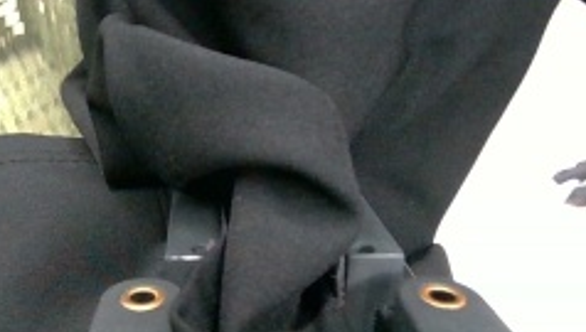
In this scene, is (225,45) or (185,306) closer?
(185,306)

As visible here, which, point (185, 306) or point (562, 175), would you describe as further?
point (562, 175)

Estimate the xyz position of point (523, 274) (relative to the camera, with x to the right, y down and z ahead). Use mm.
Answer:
(149, 71, 372)

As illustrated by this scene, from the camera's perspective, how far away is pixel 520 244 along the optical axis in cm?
38.5

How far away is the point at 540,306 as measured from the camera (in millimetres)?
361

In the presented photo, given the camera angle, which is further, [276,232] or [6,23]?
[6,23]

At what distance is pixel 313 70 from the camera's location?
93mm

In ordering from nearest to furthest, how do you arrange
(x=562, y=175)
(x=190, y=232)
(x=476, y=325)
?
(x=476, y=325) < (x=190, y=232) < (x=562, y=175)

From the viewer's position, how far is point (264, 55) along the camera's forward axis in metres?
0.093

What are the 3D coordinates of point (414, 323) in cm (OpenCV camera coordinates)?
(1.5, 1.9, 6.7)

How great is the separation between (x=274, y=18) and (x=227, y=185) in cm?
2.9

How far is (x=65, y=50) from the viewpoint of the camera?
33.4 cm

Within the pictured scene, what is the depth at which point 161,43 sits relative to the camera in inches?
3.62

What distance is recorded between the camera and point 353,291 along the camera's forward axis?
81 mm

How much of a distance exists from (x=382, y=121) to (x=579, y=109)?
17.16 inches

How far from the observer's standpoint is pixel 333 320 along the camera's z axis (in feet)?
0.259

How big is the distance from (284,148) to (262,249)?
1.7 cm

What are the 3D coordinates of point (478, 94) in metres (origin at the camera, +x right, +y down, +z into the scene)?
(0.039, -0.015, 0.120)

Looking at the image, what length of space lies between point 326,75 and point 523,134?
395 mm

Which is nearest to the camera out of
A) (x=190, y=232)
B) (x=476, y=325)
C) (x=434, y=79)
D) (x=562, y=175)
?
(x=476, y=325)

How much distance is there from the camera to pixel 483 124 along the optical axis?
126 mm

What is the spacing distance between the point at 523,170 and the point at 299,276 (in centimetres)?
38.7

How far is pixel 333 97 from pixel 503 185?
1.144ft
